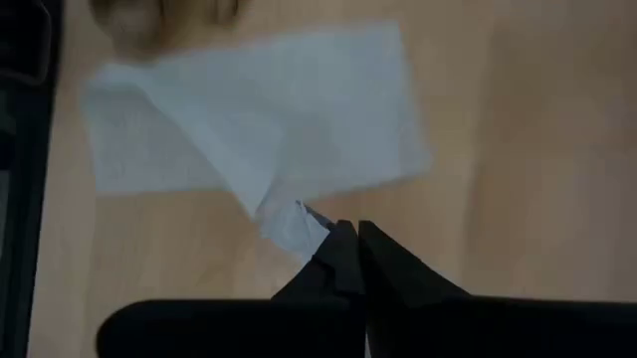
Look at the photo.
Input: Please estimate how far the spot at pixel (x=581, y=266) lies from the spot at pixel (x=106, y=208). Measure in inches.
Output: 11.0
Input: What depth would a depth sensor at the camera report for the spot at pixel (x=328, y=211) in inches?
Output: 7.4
Input: Please compute the straight-line distance between the spot at pixel (x=88, y=197) and the spot at pixel (x=171, y=151). Measure in inches.
Output: 2.2
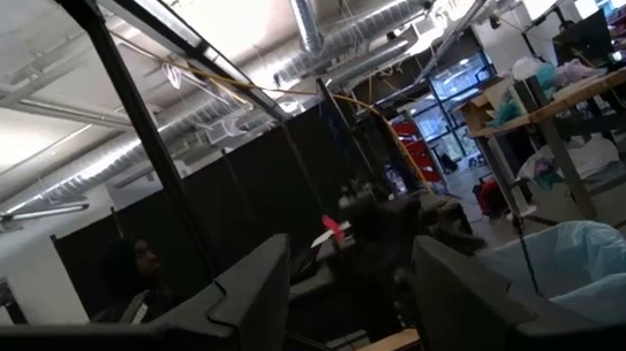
Input: Please estimate how far the spot at pixel (x=306, y=14) lies from the spot at pixel (x=462, y=175). Measure in inches.
Output: 119.1
Input: What depth would a depth sensor at the camera report for the spot at pixel (x=370, y=45) in inches?
Output: 216.4
Input: Please compute the straight-line distance between the spot at pixel (x=117, y=167) and the spot at pixel (x=370, y=45). Measure in inches.
Output: 151.3
